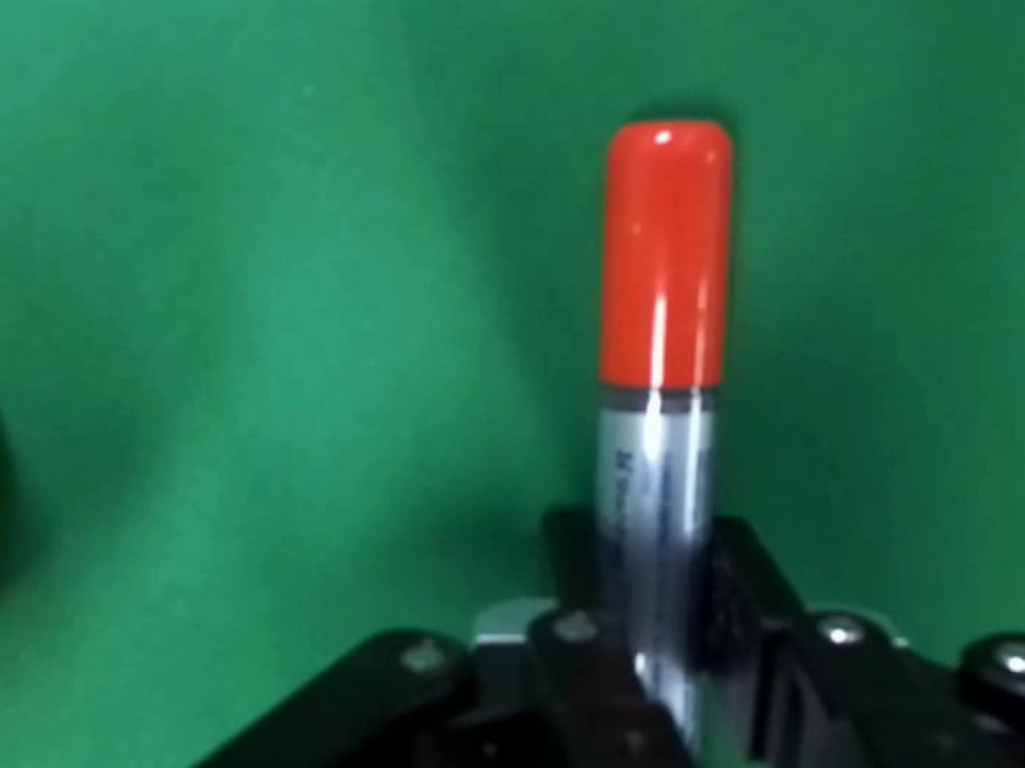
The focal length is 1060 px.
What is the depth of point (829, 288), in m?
0.164
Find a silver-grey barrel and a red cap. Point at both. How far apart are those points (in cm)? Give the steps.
Silver-grey barrel: pixel (655, 481), depth ≈ 15.5 cm
Red cap: pixel (668, 254), depth ≈ 14.9 cm
Gap in the image plane ≈ 3.2 cm
Depth gap = 15.5 - 14.9 = 0.6 cm
Distance = √(gap in the image plane² + depth gap²) = √(3.2² + 0.6²) = 3.3 cm
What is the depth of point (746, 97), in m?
0.157
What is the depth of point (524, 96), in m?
0.155
